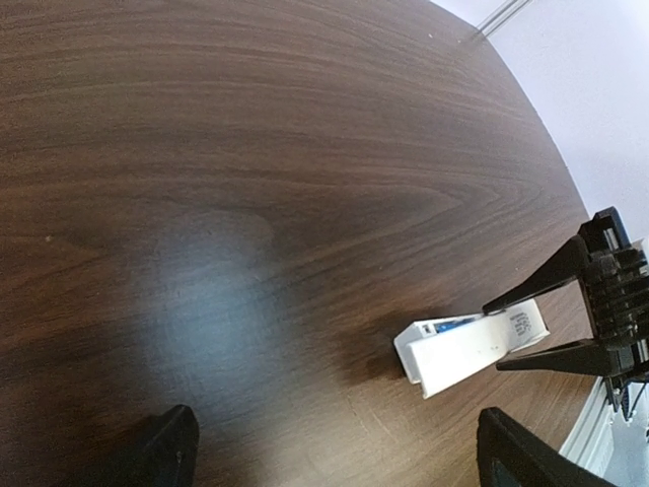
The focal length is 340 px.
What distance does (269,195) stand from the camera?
0.601ft

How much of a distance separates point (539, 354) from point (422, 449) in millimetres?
91

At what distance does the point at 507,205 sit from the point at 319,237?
0.806 ft

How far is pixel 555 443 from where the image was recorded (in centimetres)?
25.1

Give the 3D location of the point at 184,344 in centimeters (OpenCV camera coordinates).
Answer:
(-6.4, 3.9, 13.5)

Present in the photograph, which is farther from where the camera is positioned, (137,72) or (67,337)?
(137,72)

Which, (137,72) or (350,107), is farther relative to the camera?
(350,107)

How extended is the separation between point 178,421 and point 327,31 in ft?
1.070

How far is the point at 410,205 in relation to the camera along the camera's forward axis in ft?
0.794

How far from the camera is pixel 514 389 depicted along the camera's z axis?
0.785 ft

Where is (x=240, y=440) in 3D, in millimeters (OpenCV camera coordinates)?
(-41, 83, 132)

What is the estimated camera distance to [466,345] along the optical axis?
17.6 centimetres

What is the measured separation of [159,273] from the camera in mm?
139

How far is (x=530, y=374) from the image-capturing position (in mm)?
258

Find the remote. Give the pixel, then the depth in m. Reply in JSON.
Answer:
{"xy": [472, 350], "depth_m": 0.177}

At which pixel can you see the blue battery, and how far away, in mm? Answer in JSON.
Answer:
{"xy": [453, 325], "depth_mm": 183}

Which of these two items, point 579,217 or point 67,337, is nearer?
point 67,337

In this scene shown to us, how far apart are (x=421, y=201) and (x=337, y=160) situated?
0.075 meters

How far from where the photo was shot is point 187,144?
16.7cm
